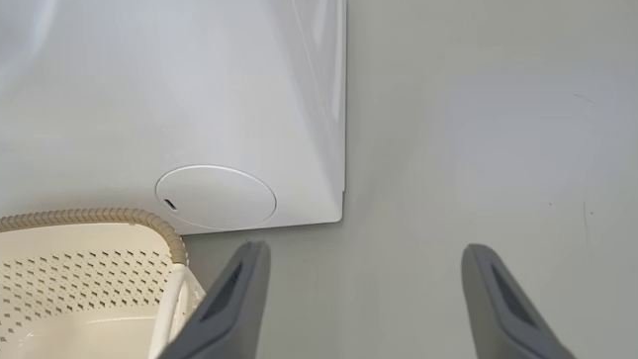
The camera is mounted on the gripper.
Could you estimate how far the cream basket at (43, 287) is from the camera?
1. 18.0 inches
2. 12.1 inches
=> 1
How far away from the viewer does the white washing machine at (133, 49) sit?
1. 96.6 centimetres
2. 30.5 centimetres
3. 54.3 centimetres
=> 2
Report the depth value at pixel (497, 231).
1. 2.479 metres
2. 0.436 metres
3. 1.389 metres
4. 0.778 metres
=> 2
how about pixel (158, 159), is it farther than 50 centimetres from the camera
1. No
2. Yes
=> 1
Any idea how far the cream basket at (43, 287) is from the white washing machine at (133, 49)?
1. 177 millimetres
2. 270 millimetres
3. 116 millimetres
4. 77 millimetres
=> 2
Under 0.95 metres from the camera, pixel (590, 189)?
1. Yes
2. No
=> 1
